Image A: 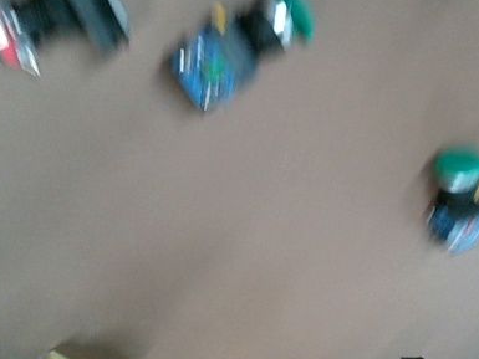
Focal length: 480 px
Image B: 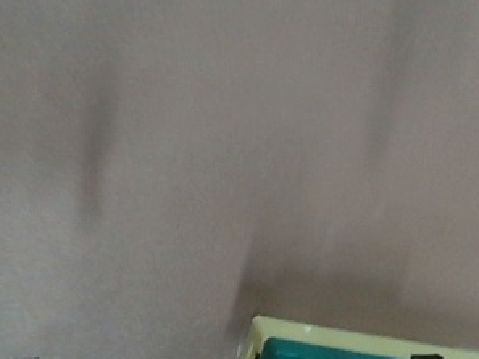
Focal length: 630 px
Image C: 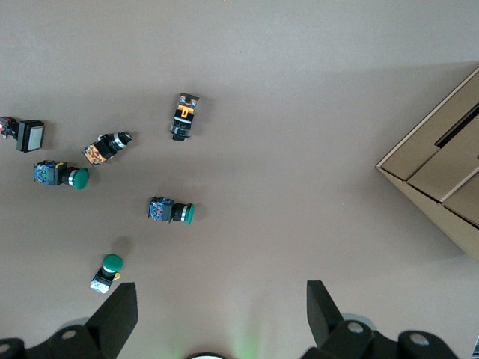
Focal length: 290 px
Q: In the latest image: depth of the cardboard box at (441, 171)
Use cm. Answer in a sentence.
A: It's roughly 40.4 cm from the lens.
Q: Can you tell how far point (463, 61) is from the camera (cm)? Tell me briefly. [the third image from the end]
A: Maybe 33.7 cm.
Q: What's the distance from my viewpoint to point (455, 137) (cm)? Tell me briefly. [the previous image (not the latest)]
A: 22.5 cm or so.
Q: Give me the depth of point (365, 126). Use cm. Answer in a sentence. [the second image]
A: I'd estimate 21.6 cm.
